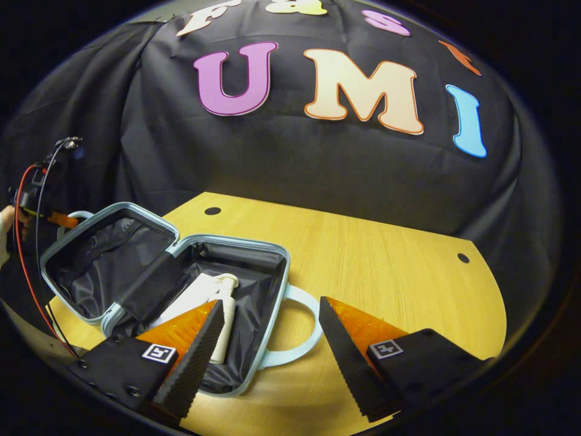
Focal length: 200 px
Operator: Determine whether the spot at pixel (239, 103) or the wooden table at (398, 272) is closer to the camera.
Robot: the wooden table at (398, 272)
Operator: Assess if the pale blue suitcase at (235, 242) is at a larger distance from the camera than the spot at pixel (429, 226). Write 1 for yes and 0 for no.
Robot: 0
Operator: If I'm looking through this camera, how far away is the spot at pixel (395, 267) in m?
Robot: 0.428 metres
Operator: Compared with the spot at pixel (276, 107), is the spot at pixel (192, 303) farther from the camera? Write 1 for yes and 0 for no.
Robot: 0
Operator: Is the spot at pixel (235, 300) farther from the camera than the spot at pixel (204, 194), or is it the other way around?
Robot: the spot at pixel (204, 194)
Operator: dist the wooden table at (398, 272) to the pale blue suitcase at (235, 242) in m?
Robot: 0.397 metres
